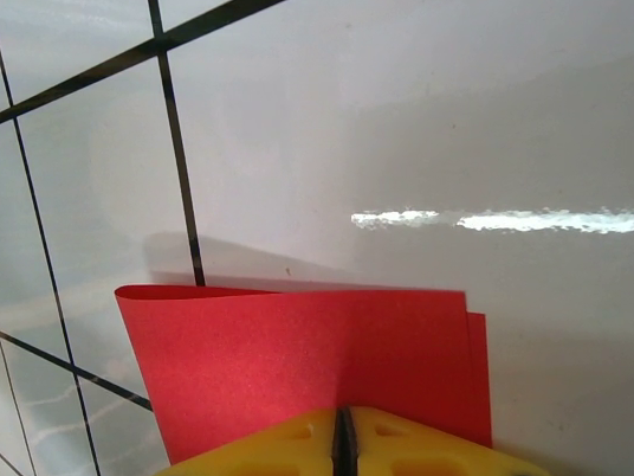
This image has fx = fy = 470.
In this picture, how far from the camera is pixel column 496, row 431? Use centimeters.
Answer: It's about 7.0 centimetres away.
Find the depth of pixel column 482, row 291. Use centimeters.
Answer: Around 6.8 centimetres.
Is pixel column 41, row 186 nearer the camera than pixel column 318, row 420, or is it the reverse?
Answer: Pixel column 318, row 420 is nearer the lens.
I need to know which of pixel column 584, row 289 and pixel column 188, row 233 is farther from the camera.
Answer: pixel column 188, row 233
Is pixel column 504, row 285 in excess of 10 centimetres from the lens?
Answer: No
